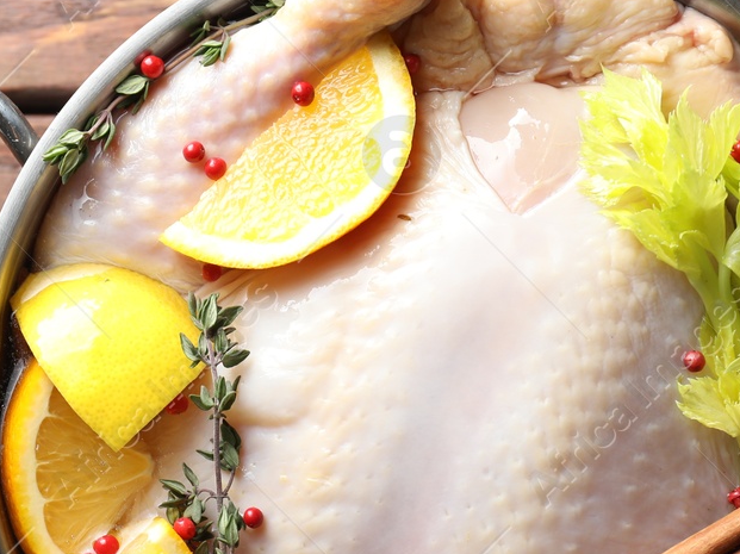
is the camera less than 700 mm away from pixel (x=695, y=37)
yes

what is distance of the thyme sprig at (x=221, y=453) to the camera
Give it in millimetres. No need to be exact.
about 496 mm

what depth is the fresh herb sprig at (x=716, y=253) at
Give it in millimetres. No need to be exact.
about 483 mm

How far is the lemon slice at (x=310, y=168) from the fresh herb sprig at (x=716, y=253)? Give it in millimetres. No need to be exact.
about 123 mm

